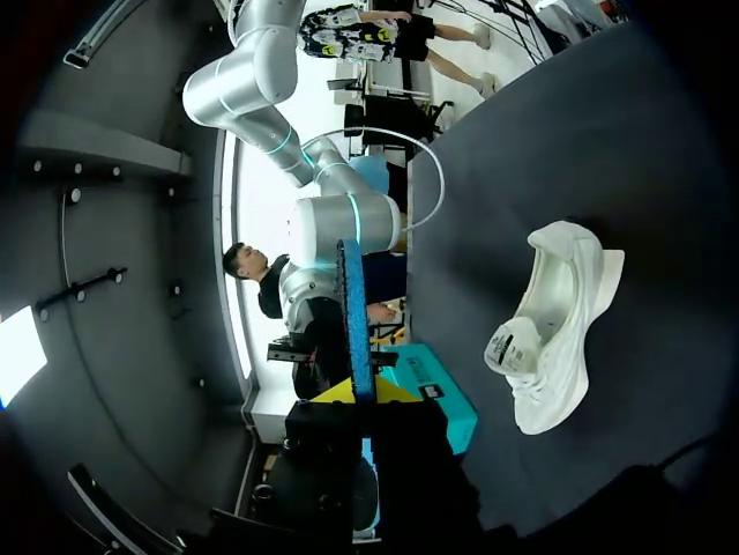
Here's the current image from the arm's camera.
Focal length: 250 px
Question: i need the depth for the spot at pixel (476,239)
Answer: 49.1 centimetres

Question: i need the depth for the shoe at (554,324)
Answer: 21.4 centimetres

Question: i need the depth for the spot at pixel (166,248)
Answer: 225.6 centimetres

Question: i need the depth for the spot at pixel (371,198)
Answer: 37.2 centimetres

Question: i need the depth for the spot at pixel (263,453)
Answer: 304.2 centimetres

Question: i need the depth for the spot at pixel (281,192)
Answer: 286.3 centimetres

